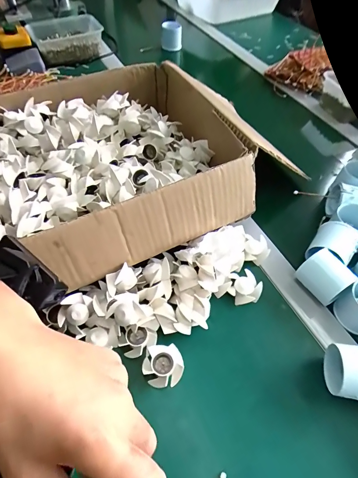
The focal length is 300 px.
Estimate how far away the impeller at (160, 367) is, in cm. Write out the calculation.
Edge pixels: (161, 344), (161, 388)
Physical span ≈ 4.7 cm
Span in the image = 388 − 344 = 44 px
Distance from the camera = focal length × physical span / span in the image = 300 × 4.7 / 44 = 32.0 cm
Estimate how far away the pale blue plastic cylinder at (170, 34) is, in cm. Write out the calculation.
Edge pixels: (171, 20), (171, 52)
Physical span ≈ 8.4 cm
Span in the image = 52 − 20 = 32 px
Distance from the camera = focal length × physical span / span in the image = 300 × 8.4 / 32 = 78.8 cm
